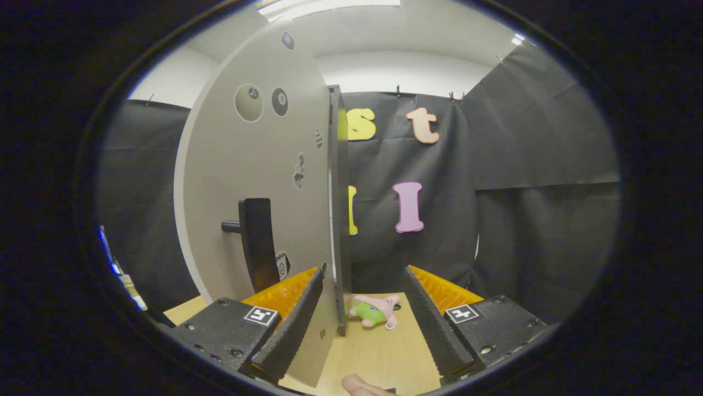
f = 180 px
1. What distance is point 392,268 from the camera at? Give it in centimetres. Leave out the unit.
96.7
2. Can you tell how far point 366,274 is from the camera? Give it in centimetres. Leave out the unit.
99.3
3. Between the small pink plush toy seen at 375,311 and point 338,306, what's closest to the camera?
point 338,306
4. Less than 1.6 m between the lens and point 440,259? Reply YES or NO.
YES
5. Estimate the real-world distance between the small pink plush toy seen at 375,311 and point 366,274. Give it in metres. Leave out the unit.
0.443
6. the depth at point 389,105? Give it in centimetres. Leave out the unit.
96.9
